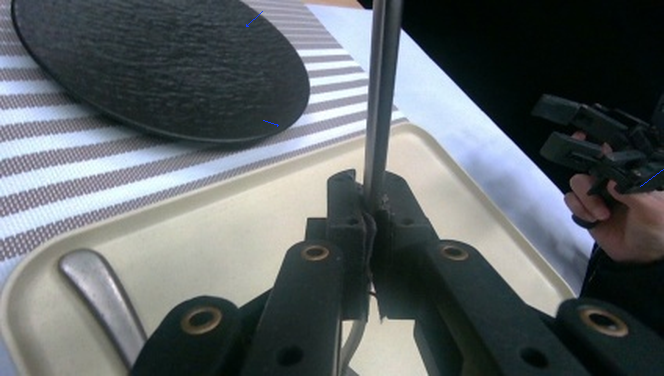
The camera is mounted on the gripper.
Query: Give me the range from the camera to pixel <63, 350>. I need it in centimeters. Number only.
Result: 14.4
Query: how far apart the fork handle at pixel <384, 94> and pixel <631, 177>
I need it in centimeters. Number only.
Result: 29.8
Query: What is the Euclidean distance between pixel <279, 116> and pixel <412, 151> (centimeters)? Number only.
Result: 16.6
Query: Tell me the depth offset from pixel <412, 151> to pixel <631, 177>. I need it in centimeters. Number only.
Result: -10.6
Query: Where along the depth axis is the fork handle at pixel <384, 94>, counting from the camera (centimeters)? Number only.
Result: 7.8
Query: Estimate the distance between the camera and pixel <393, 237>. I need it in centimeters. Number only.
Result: 8.1
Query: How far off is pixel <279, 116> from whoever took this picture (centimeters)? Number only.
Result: 27.5
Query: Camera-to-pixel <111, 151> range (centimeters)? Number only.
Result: 20.9
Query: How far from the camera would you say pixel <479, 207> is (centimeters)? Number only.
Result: 37.5
